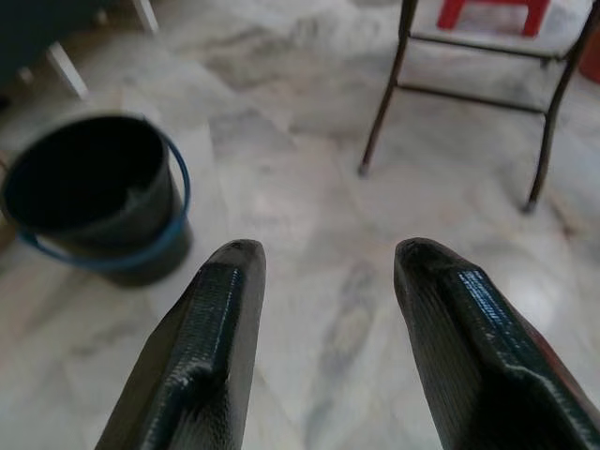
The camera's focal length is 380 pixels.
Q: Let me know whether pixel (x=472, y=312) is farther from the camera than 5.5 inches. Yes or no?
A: No.
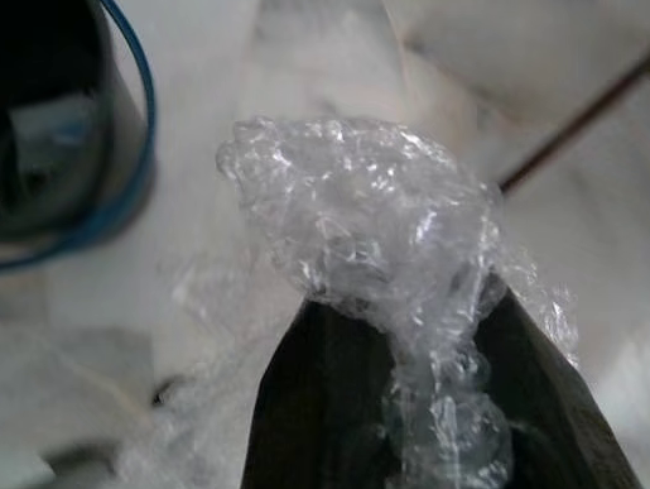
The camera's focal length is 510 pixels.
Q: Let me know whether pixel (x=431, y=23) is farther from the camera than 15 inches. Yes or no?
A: Yes.
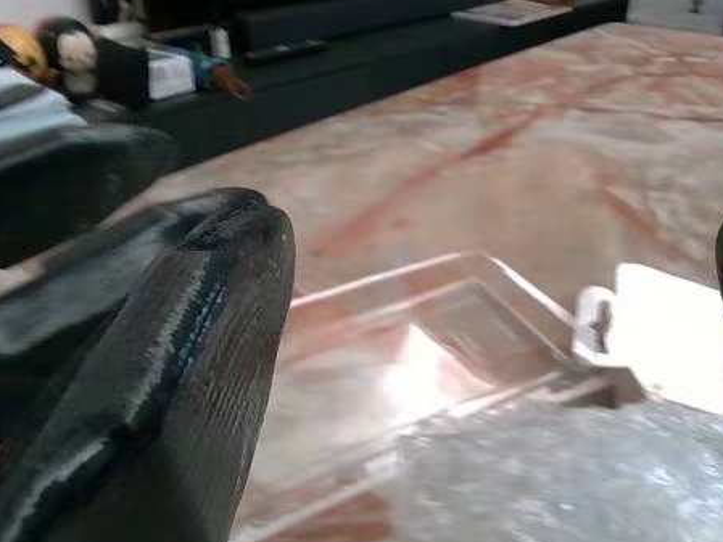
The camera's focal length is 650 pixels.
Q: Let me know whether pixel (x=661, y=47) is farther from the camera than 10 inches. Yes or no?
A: Yes.
